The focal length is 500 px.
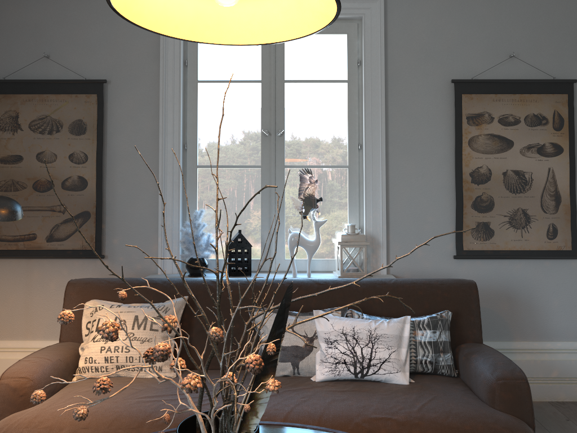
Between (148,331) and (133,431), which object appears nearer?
(133,431)

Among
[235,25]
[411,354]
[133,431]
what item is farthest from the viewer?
[411,354]

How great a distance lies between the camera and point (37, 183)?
125 inches

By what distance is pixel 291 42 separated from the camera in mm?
3203

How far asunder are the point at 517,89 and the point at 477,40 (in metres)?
0.40

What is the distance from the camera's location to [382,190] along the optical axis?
123 inches

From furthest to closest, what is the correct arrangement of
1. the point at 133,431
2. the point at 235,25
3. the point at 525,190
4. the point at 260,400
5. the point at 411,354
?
1. the point at 525,190
2. the point at 411,354
3. the point at 133,431
4. the point at 235,25
5. the point at 260,400

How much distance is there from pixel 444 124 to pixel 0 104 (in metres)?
2.81

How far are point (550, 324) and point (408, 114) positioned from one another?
160cm

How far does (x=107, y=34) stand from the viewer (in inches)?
126

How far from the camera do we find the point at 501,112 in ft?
10.2

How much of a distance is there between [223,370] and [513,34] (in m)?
2.95

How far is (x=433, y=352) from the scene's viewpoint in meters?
2.35

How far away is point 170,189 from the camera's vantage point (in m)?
3.18

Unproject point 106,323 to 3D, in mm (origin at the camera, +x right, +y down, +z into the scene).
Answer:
(-378, 230, 1040)

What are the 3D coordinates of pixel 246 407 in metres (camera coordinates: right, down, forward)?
(-0.09, 0.41, 1.04)

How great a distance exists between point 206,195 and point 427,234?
4.71 feet

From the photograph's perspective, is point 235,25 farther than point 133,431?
No

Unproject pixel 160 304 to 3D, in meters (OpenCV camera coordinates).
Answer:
(-0.64, 0.45, 2.50)

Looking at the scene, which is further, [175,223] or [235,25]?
[175,223]

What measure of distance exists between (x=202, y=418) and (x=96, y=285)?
1727 mm

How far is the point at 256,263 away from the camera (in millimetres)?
3239

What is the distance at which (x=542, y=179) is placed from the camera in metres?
3.10
